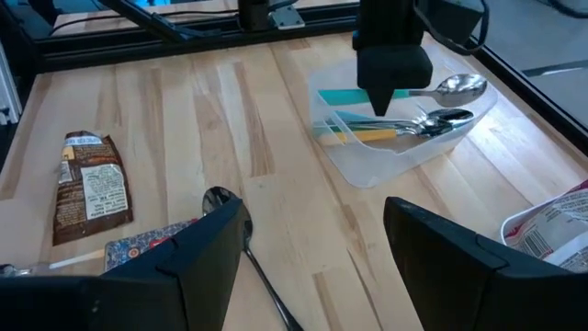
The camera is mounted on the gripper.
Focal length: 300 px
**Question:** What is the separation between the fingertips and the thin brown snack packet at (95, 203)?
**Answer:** 0.311 m.

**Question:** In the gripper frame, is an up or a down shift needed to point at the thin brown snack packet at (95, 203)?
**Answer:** Down.

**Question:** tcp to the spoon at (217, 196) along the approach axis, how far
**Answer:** 0.180 m.

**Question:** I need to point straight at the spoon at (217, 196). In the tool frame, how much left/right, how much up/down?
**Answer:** 0.088 m to the left, 0.084 m down.

